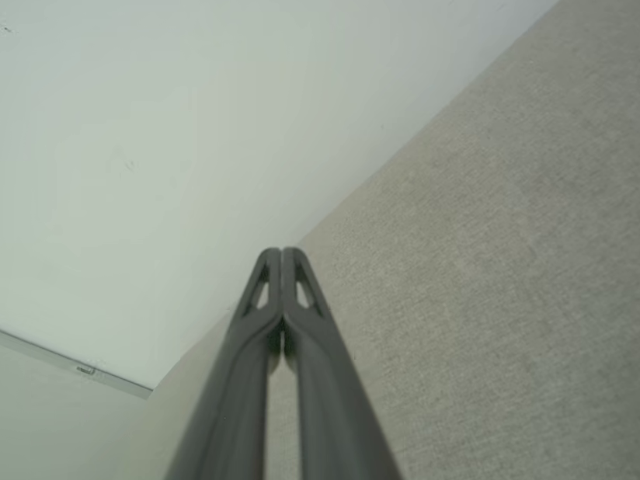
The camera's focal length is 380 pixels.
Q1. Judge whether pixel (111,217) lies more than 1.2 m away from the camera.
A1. Nope

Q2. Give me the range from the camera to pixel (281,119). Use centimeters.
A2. Its depth is about 59.1 cm.

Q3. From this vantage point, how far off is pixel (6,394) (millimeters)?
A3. 905 mm, roughly.

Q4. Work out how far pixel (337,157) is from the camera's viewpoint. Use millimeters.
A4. Its depth is about 629 mm.

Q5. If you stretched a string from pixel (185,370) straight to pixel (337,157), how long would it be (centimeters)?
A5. 44.1 cm

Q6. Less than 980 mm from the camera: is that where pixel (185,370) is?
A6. Yep

